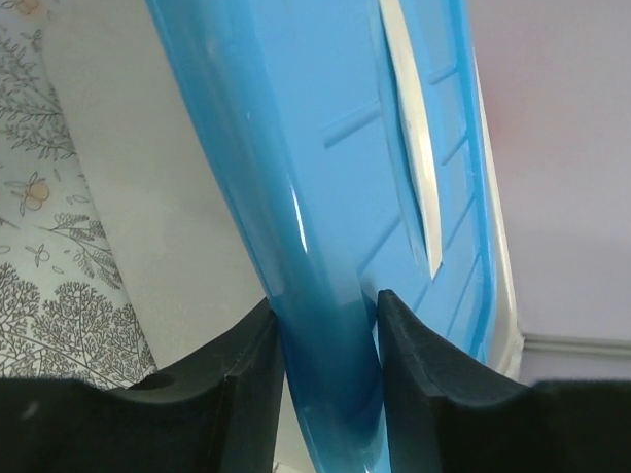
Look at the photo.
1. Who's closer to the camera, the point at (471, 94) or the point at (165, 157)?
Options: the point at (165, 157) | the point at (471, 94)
the point at (471, 94)
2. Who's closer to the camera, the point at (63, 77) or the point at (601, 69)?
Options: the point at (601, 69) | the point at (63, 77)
the point at (63, 77)
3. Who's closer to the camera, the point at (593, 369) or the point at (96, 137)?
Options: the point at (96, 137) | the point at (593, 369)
the point at (96, 137)
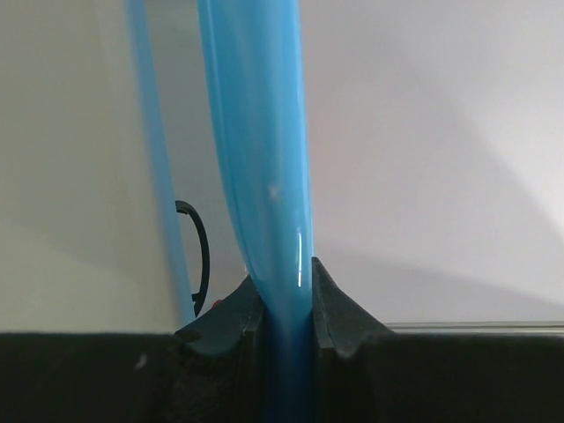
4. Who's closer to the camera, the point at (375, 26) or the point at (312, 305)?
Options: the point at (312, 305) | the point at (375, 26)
the point at (312, 305)
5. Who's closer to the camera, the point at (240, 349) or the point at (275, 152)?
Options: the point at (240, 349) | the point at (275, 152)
the point at (240, 349)
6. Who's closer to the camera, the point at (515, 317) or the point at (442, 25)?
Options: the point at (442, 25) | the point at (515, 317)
the point at (442, 25)
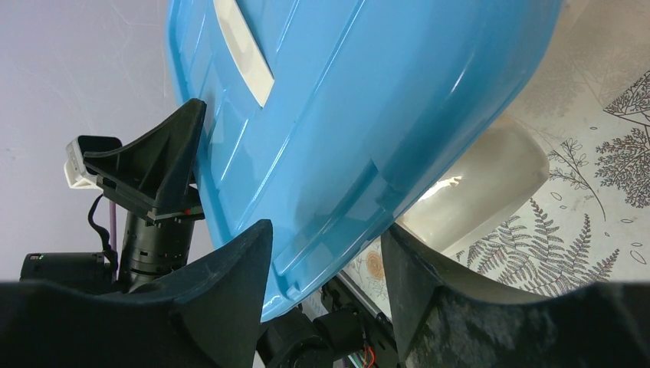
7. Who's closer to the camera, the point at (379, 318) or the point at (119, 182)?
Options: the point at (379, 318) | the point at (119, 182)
the point at (119, 182)
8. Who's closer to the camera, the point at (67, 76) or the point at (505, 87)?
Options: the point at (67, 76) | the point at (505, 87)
the point at (505, 87)
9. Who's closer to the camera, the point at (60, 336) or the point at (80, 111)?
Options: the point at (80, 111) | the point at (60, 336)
the point at (60, 336)
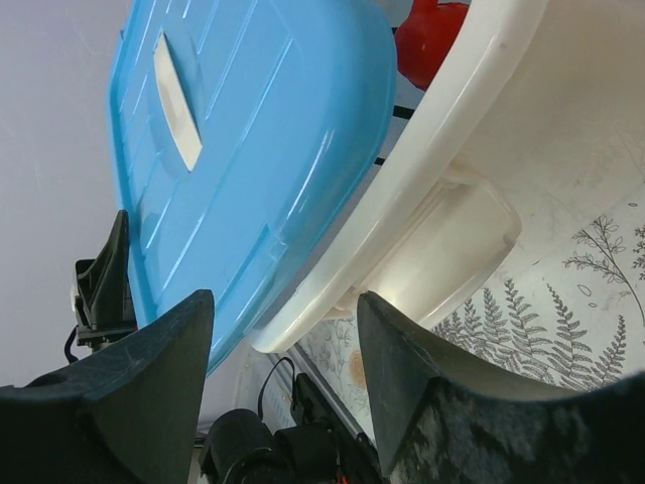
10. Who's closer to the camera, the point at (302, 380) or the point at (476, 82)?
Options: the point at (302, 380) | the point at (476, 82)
the point at (476, 82)
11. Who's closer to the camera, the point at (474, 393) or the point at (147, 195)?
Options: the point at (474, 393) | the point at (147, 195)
the point at (474, 393)
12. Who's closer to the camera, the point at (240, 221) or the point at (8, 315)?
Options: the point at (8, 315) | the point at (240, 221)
the point at (240, 221)
